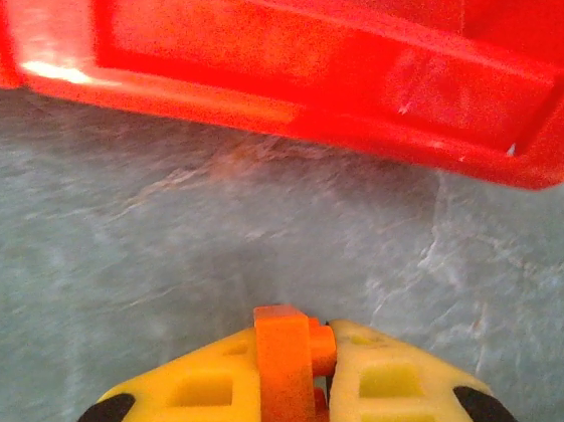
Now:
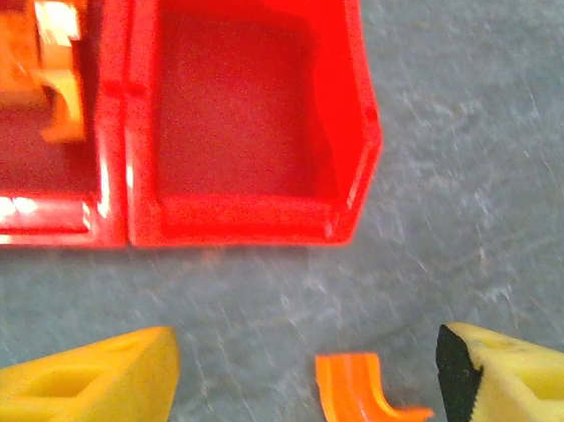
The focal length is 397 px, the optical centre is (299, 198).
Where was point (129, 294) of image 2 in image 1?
[40, 208]
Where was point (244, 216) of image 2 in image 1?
[323, 51]
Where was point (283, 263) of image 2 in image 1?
[380, 209]
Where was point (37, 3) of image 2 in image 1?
out of view
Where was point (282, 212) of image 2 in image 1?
[423, 60]
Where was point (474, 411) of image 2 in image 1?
on the gripper
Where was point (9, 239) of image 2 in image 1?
out of view
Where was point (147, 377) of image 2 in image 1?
on the gripper
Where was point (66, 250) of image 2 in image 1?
out of view
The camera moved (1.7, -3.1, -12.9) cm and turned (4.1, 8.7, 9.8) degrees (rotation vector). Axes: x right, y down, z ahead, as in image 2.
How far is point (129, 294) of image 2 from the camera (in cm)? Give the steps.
Match in image 1: (40, 208)
Lens distortion: small
Corrected for the turn = (40, 208) rotated by (-4.1, -8.7, -9.8) degrees = (-50, 295)
Disparity in x = -50 - 129 = -179 px
Pixels from centre = -50 - 299 = -349 px
Depth = (focal length * move right - pixels from centre * move ahead) / disparity = (397 * 1.7 - (-349) * (-12.9)) / (-179) = (674.9 - 4502.1) / (-179) = -3827.2 / (-179) = 21.4 cm
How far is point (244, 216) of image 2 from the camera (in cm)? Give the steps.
Match in image 1: (323, 51)
Lens distortion: small
Corrected for the turn = (323, 51) rotated by (-4.1, -8.7, -9.8) degrees = (240, 85)
Disparity in y = 85 - 216 = -131 px
Pixels from centre = 85 - 198 = -113 px
Depth = (focal length * move down - pixels from centre * move ahead) / disparity = (397 * (-3.1) - (-113) * (-12.9)) / (-131) = (-1230.7 - 1457.7) / (-131) = -2688.4 / (-131) = 20.5 cm
